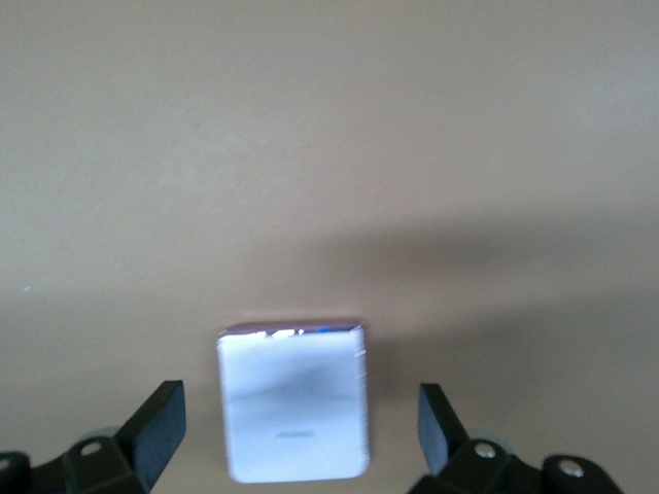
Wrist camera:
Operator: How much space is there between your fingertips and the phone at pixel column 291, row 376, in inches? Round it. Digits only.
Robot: 2
